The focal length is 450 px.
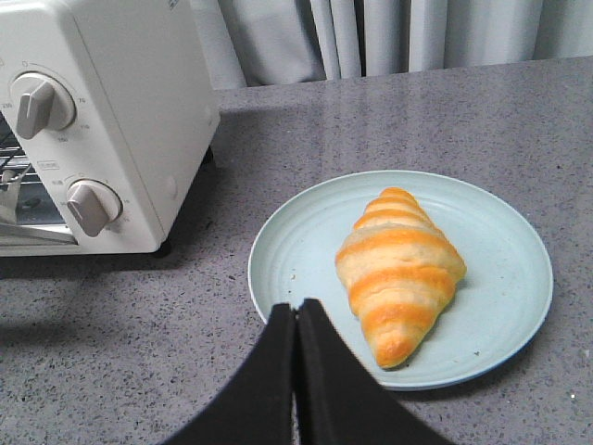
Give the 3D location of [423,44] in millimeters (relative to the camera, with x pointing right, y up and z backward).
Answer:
(158, 216, -585)

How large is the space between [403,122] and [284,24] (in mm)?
228

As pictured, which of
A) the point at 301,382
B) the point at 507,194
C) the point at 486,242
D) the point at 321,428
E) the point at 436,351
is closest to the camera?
the point at 321,428

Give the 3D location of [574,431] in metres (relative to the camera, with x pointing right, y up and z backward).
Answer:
(0.141, -0.112, -0.234)

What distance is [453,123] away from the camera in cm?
48.6

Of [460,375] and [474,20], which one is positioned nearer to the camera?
[460,375]

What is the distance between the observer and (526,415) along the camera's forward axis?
0.243 metres

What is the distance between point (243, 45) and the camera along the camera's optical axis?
0.638 m

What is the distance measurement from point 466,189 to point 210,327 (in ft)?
0.725

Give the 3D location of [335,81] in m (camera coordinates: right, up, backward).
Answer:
(0.048, 0.177, -0.612)

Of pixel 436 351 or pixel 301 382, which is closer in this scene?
pixel 301 382

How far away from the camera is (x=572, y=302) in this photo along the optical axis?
294 mm

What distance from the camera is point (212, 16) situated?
590mm

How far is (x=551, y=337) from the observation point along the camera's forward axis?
0.908ft

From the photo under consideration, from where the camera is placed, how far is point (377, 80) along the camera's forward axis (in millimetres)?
597

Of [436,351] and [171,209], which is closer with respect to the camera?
[436,351]

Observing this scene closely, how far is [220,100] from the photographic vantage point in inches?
24.17

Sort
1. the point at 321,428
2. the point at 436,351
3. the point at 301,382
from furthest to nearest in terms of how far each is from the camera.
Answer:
the point at 436,351 > the point at 301,382 > the point at 321,428

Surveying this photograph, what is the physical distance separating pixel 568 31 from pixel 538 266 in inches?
18.15

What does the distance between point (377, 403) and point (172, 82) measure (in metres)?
0.347

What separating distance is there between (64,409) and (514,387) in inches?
10.55

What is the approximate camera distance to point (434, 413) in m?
0.251

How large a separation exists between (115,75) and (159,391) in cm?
19.9
